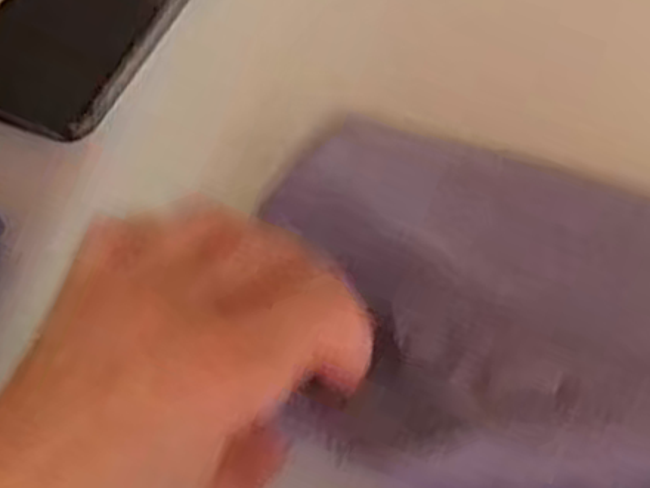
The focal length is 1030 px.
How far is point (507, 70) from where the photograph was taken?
0.833 m

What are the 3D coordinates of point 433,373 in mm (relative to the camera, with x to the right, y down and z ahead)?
(33, 39, 308)

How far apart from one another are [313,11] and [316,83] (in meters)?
0.056

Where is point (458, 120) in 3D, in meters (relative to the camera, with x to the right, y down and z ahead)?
(0.111, -0.099, 0.846)

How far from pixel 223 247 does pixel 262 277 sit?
13 mm

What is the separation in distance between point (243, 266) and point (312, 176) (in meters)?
0.086

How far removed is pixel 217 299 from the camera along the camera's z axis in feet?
0.883

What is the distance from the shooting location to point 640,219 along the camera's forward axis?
359mm

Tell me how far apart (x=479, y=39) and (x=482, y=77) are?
0.099 ft

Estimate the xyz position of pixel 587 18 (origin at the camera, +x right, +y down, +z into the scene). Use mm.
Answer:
(209, -177, 819)

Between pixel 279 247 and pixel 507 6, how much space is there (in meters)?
0.584

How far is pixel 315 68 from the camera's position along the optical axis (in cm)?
82.0

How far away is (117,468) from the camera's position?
0.247 meters

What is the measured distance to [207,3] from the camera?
75.6cm

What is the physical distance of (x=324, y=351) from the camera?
279 millimetres

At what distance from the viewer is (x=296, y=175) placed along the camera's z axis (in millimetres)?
358

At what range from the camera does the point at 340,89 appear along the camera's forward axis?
83.4 cm
